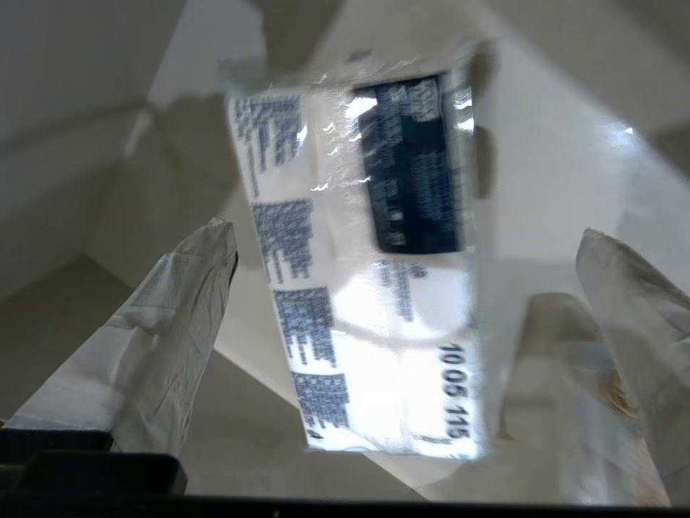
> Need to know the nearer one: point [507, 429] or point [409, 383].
point [409, 383]
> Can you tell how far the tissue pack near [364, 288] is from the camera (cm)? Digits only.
20.7
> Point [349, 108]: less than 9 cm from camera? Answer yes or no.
no
